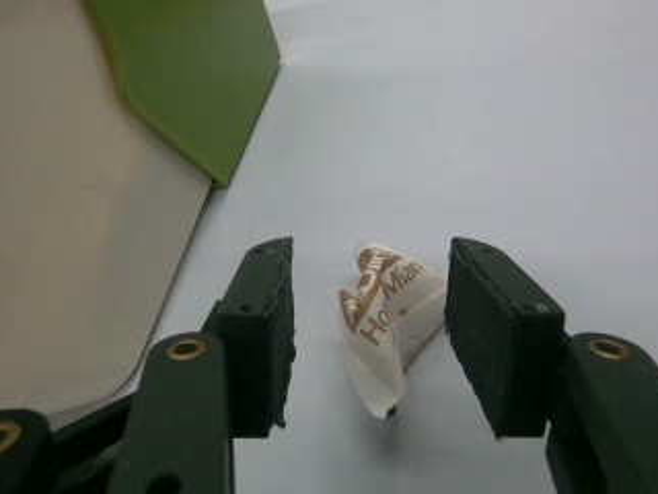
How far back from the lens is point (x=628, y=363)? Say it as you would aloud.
Sixty-four millimetres.

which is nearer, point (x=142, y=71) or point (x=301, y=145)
Point (x=142, y=71).

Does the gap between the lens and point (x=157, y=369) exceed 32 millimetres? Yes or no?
Yes.

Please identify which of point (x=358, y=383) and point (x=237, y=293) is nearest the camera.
Point (x=237, y=293).

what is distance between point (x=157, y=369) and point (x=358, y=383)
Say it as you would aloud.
Sixty-four millimetres.

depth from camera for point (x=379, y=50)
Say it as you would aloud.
Two hundred sixty-nine millimetres.

